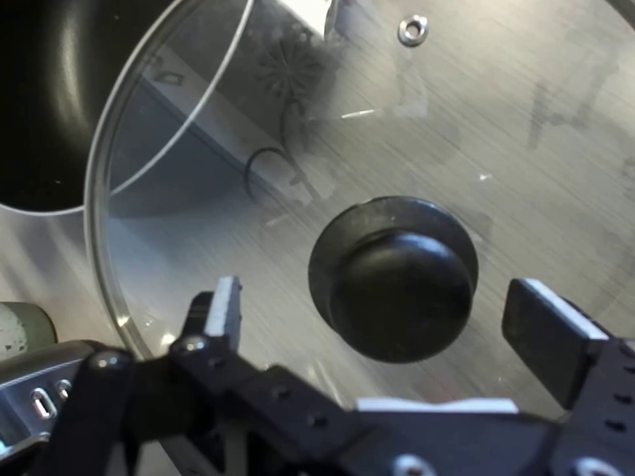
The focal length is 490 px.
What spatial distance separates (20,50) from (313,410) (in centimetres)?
36.5

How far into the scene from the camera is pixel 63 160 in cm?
32.6

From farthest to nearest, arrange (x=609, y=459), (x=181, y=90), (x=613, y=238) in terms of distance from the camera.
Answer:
(x=613, y=238) > (x=181, y=90) > (x=609, y=459)

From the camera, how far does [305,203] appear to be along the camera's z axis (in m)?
0.298

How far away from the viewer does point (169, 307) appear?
337 millimetres

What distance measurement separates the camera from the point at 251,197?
12.29 inches

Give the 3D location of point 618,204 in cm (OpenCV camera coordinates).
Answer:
(13.7, -1.5, 23.5)

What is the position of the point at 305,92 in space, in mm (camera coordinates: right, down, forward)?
(-7, -89, 296)

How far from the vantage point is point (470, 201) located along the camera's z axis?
0.260 meters

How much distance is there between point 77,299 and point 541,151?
0.332 metres

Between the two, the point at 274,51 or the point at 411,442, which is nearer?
the point at 411,442

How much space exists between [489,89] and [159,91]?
165 mm

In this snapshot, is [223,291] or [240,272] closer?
[223,291]

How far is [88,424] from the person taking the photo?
0.280ft

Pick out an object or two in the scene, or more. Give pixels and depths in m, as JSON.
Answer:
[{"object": "black knob", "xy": [401, 291], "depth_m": 0.156}]

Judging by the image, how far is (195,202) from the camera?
32.9 centimetres

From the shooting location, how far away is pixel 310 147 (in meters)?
0.296
